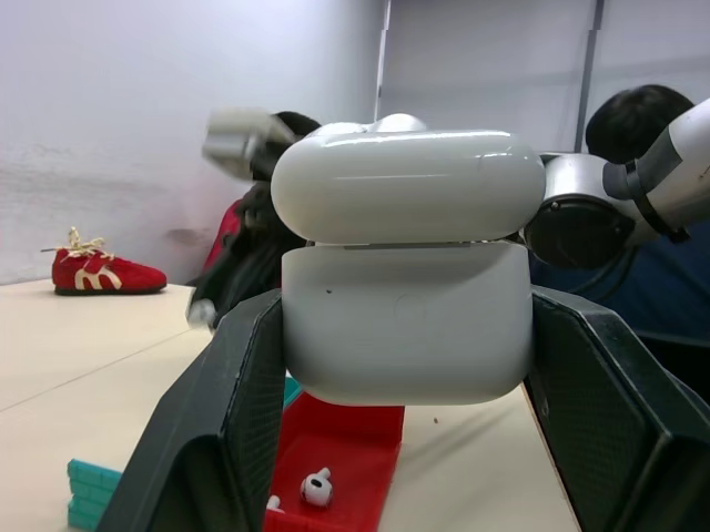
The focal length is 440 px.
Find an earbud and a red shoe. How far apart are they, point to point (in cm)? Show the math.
Earbud: pixel (316, 488), depth ≈ 23.9 cm
Red shoe: pixel (84, 270), depth ≈ 70.8 cm
Gap across the image ≈ 43.5 cm
Depth gap = 70.8 - 23.9 = 46.9 cm
Straight-line distance = √(gap across the image² + depth gap²) = √(43.5² + 46.9²) = 64.0 cm
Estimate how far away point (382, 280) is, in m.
0.09
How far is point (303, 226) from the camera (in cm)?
8.6
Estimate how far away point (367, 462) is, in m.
0.29
